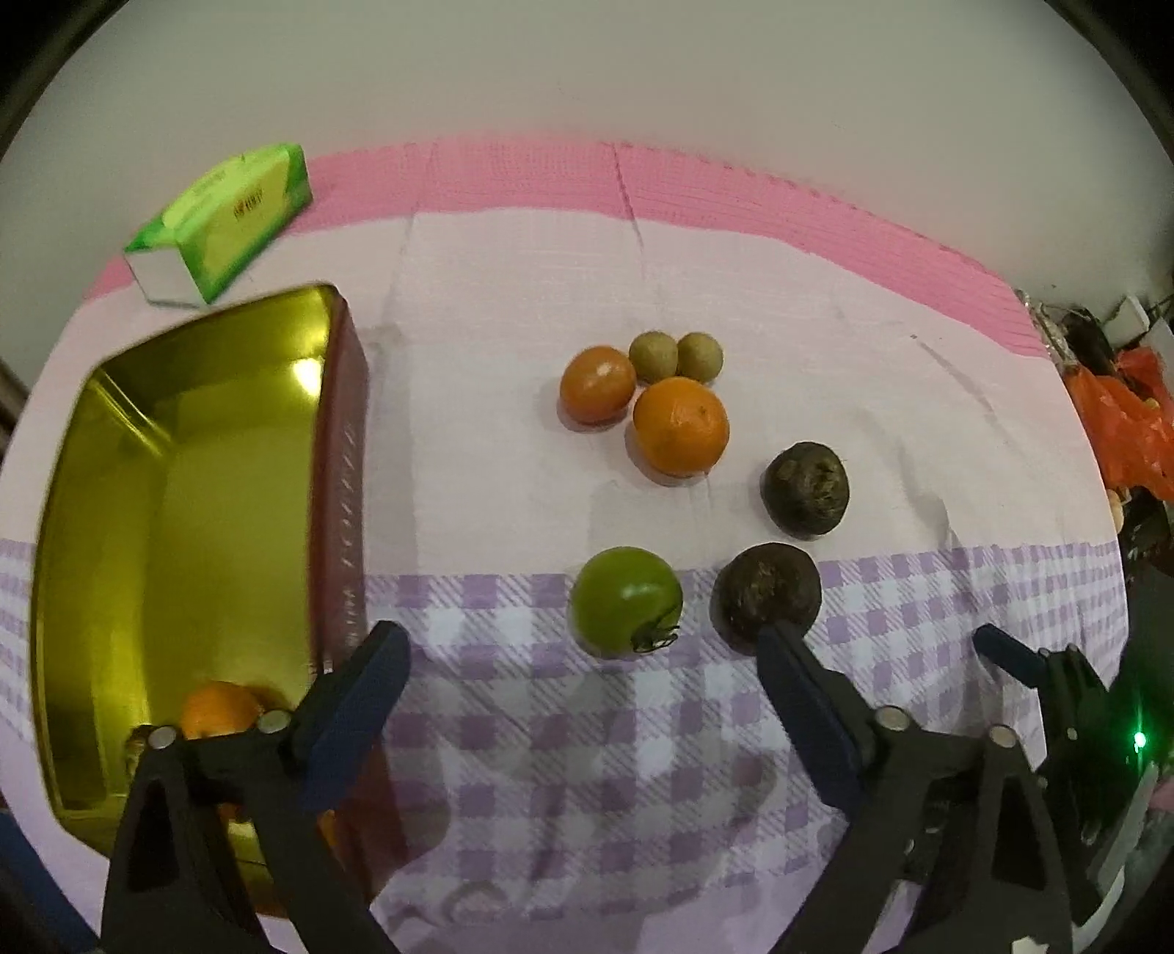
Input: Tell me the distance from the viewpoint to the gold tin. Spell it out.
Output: six inches
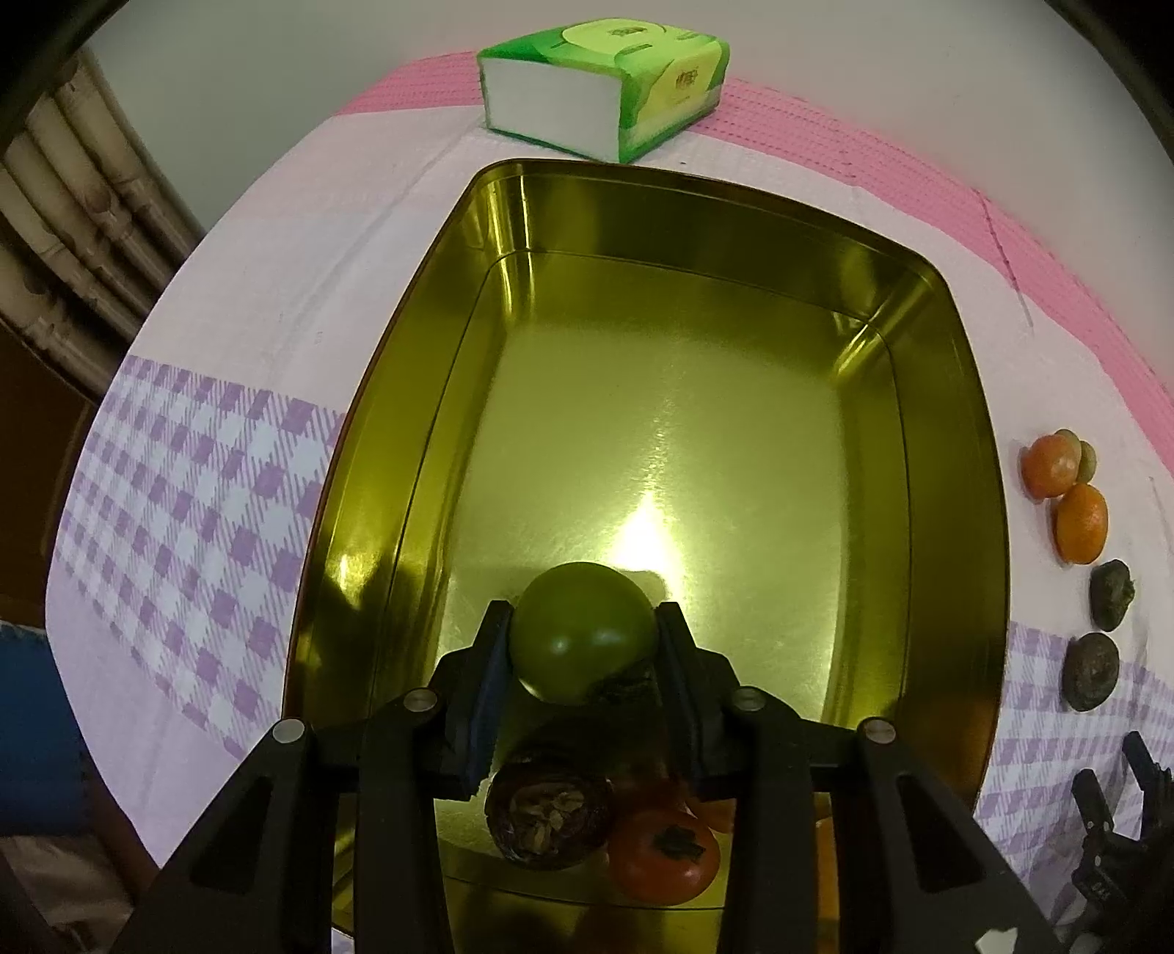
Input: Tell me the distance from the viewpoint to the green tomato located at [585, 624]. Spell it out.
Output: four inches
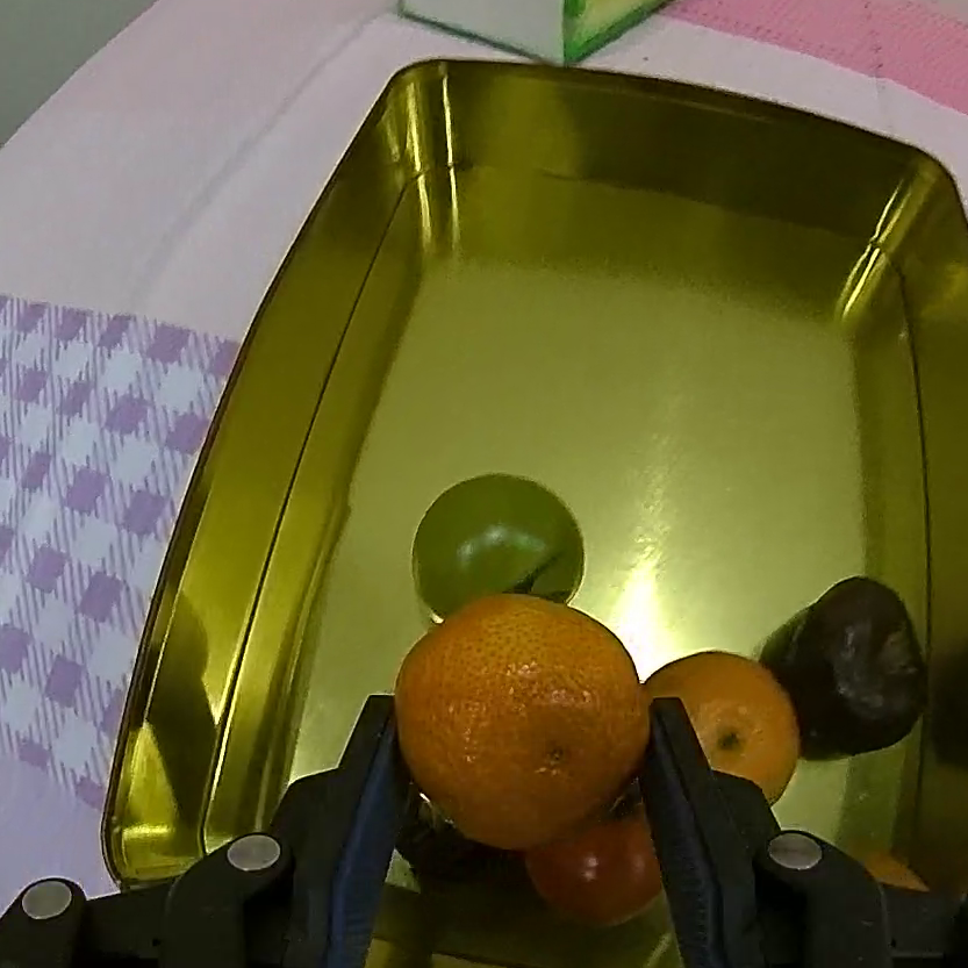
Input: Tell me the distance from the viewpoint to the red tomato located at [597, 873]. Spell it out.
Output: five inches
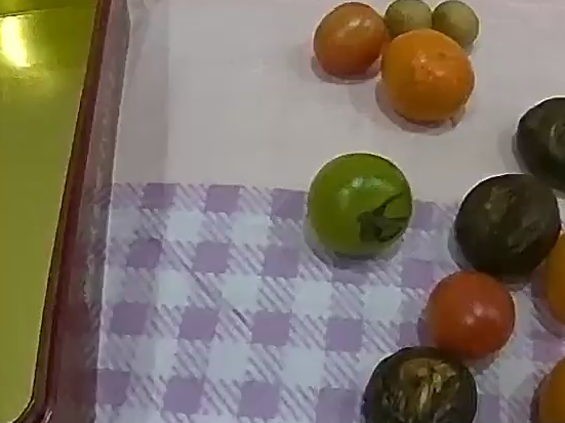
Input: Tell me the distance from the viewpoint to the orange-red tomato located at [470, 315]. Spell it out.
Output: eight inches
